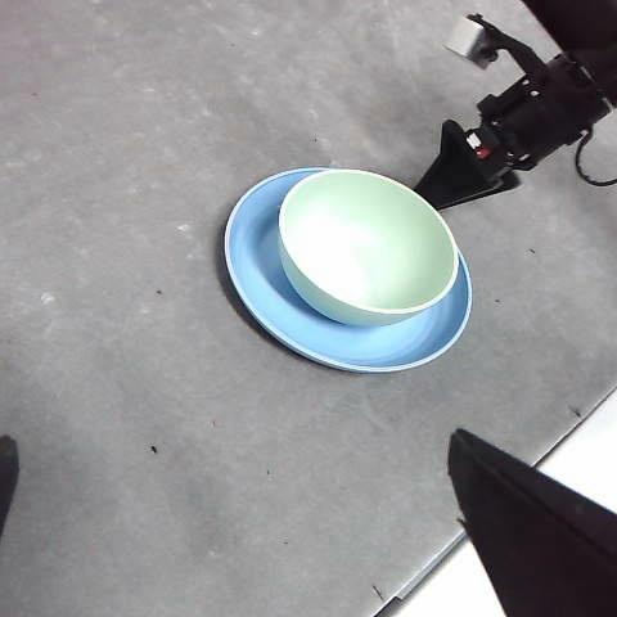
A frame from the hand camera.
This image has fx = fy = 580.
Q1. Wider than 6.8 cm? I mean the green bowl at x=368, y=250.
A1. Yes.

Q2. How far is the green bowl at x=368, y=250 from me, looking through this camera in cm? Tell me briefly.
A2. It's roughly 49 cm from the lens.

Q3. depth from camera for the blue plate at x=410, y=343
(in cm) Tell me briefly.
A3. It's about 44 cm away.

